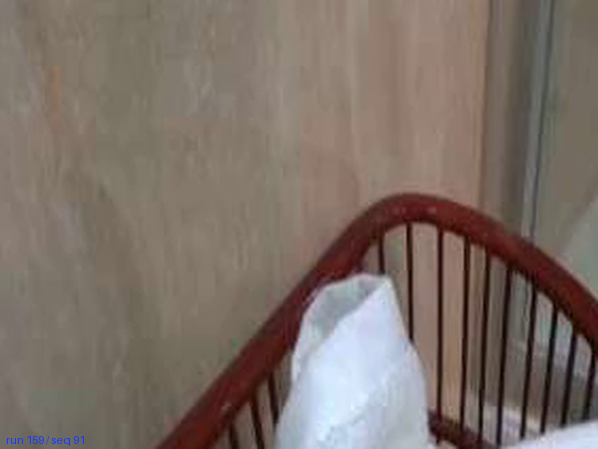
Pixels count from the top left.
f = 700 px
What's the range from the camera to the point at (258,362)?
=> 0.351 metres.
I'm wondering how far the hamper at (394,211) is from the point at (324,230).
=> 0.044 metres.
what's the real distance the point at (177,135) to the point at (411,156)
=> 0.201 metres.
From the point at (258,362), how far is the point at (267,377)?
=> 0.008 metres.
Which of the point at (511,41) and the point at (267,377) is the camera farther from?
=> The point at (511,41).
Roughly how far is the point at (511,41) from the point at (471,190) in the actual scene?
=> 0.096 metres.
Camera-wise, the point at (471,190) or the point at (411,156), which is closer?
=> The point at (411,156).
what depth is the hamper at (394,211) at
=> 0.412 metres.
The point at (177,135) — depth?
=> 0.308 metres.
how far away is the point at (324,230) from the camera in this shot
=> 0.402 metres.
